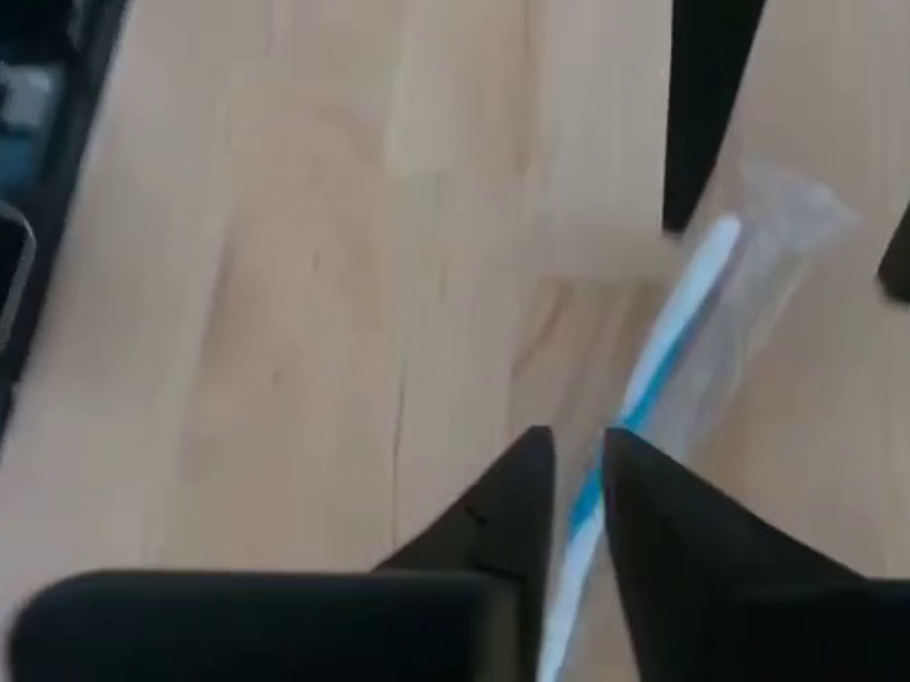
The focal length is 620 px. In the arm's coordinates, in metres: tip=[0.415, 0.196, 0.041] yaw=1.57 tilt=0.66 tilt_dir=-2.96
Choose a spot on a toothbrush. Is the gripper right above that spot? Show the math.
Toothbrush: pixel (668, 343)
Spot straight below the gripper: (598, 470)
Gap right in the picture ≈ 0.019 m
Gap up in the picture ≈ 0.032 m
Picture right, in the arm's axes = (cos(yaw), sin(yaw)) = (cos(1.57), sin(1.57)) = (0.001, 1.000)
Picture up, in the arm's axes = (-sin(yaw), cos(yaw)) = (-1.000, 0.001)
Move = gap right × picture right + gap up × picture up = 0.019 × (0.001, 1.000) + 0.032 × (-1.000, 0.001) = (-0.032, 0.019) m
New position = tip + move = (0.415, 0.196) + (-0.032, 0.019) = (0.383, 0.215) m
Length of the move = √((-0.032)² + 0.019²) = 0.037 m
Lined up (within 0.02 m)? 0.037 ≥ 0.02, so no
